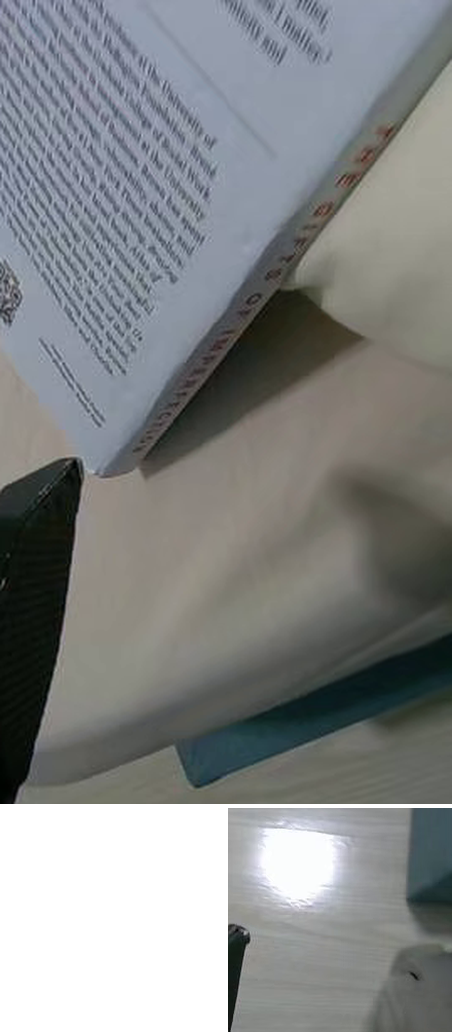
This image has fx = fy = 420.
Input: What's the range from the camera to the point at 339,936?
Output: 0.532 m
Input: What's the range from the camera to the point at 235,828?
Output: 0.542 m
Input: What's the range from the camera to the point at 307,927?
Output: 0.532 m
Input: What's the range from the camera to the point at 279,868?
Output: 0.538 m
Input: What's the range from the camera to the point at 369,959?
Output: 0.529 m
Input: What's the range from the camera to the point at 349,850?
Output: 0.546 m
